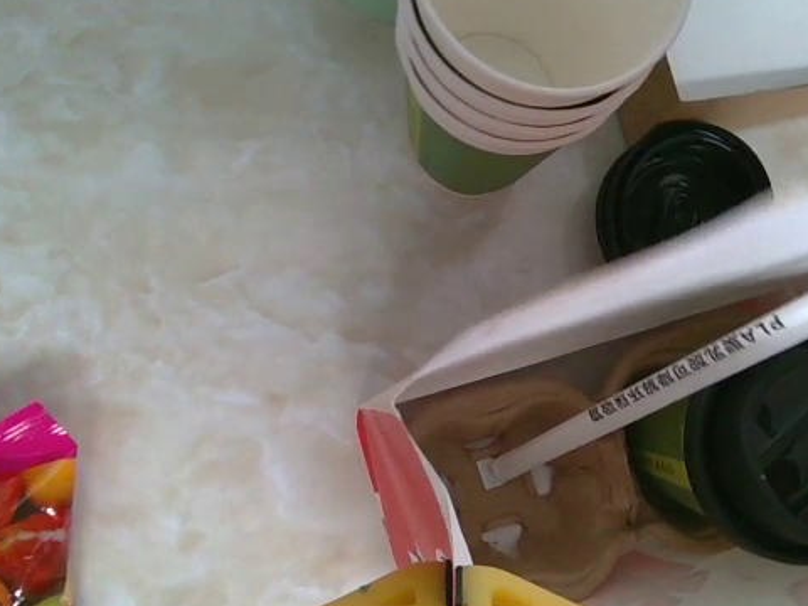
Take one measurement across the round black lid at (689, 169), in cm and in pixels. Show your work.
Physical size ≈ 8.5 cm
Endpoints: (596, 216), (743, 142)
Size in pixels = √((743 - 596)² + (216 - 142)²) = 165 px
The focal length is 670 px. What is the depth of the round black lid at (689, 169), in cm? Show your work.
Depth = focal length × physical size / size in pixels = 670 × 8.5 / 165 = 34.5 cm
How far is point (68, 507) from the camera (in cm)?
28.8
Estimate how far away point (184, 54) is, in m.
0.331
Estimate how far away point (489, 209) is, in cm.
34.9
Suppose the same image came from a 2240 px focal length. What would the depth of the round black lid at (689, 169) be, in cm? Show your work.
Depth = focal length × physical size / size in pixels = 2240 × 8.5 / 165 = 115.4 cm
